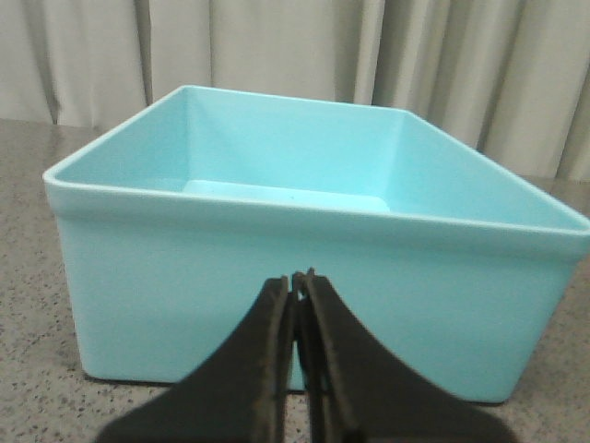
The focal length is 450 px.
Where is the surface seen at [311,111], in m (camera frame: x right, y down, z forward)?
(0.016, -0.094, 0.476)

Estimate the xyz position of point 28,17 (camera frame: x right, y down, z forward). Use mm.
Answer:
(-363, -248, 618)

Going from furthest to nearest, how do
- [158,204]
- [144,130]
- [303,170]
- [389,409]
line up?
[303,170], [144,130], [158,204], [389,409]

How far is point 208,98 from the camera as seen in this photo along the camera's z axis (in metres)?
0.468

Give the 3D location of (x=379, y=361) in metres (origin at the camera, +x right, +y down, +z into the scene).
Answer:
(0.014, 0.027, 0.076)

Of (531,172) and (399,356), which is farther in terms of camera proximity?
(531,172)

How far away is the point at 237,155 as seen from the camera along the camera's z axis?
1.603 ft

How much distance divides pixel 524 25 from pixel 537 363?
1.829 feet

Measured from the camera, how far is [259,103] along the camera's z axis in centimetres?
47.2

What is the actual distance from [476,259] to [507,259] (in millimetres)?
14

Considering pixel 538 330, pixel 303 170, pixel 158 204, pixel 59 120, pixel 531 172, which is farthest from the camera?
pixel 531 172

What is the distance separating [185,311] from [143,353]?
3.2 centimetres

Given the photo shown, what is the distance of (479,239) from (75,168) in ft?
0.598

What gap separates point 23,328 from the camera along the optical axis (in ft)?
0.817

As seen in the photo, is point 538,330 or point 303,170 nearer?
point 538,330

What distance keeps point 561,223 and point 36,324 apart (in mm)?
281

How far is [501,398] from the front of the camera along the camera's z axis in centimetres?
23.3

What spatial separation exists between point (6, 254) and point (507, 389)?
0.326m

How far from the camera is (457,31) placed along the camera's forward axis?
26.33 inches

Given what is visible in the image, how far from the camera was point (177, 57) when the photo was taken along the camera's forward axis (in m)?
0.627

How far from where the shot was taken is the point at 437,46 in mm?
670

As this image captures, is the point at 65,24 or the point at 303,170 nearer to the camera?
the point at 303,170

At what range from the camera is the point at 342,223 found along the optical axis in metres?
0.187
